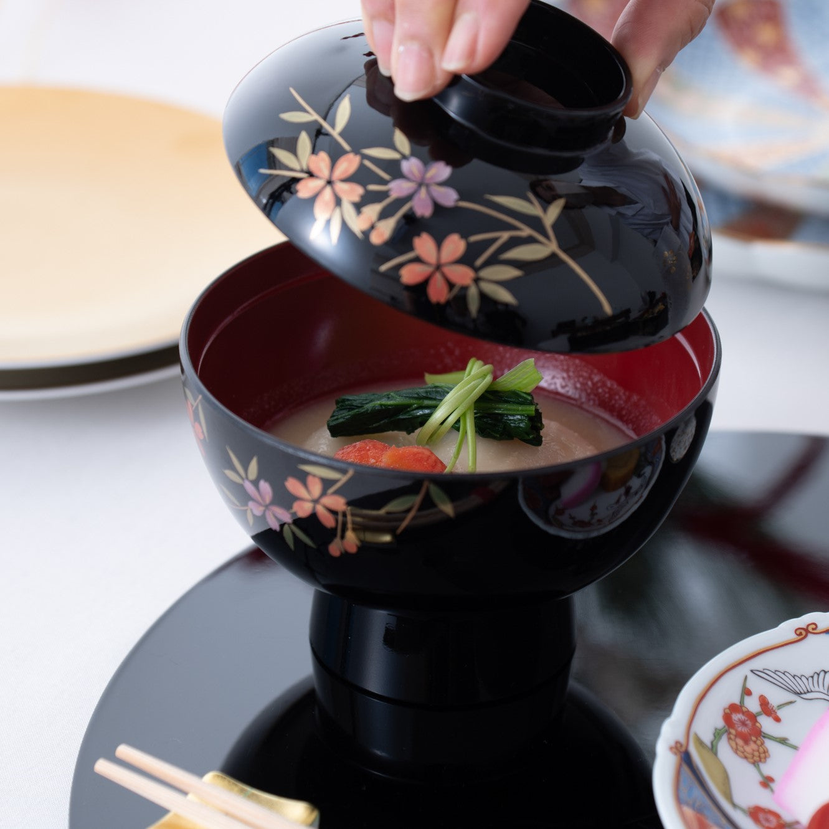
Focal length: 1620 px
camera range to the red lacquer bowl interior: 382 millimetres
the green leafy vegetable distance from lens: 343 millimetres
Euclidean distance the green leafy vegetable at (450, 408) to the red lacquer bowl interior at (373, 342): 45 millimetres
